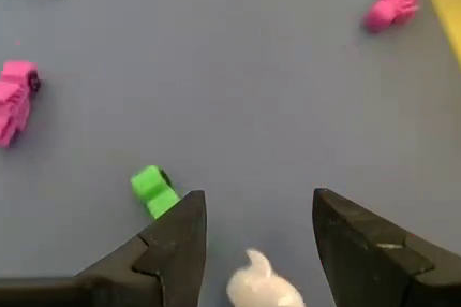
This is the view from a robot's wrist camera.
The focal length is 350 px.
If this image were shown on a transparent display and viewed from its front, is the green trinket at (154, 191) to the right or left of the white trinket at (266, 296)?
left
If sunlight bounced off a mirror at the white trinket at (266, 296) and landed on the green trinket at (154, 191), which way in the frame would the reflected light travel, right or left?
left
